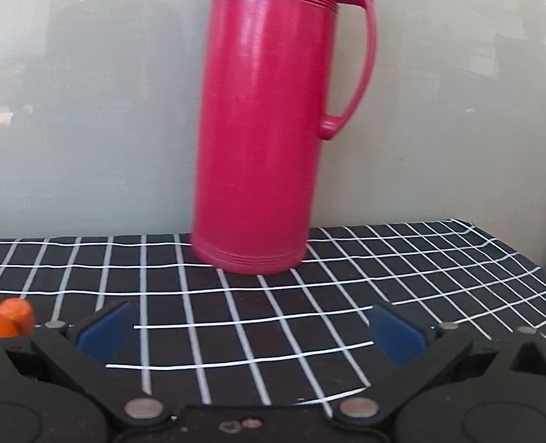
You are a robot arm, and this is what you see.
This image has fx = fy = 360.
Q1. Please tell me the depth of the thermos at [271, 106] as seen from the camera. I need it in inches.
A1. Approximately 12.8 inches.

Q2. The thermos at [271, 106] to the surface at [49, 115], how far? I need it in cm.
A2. Approximately 26.2 centimeters.

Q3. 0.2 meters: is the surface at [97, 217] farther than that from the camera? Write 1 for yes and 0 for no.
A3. 1

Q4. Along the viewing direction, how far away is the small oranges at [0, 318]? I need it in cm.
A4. Approximately 19.7 centimeters.

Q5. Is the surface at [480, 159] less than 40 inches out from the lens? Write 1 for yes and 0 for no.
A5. 1

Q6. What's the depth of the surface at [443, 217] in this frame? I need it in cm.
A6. Approximately 61.6 centimeters.

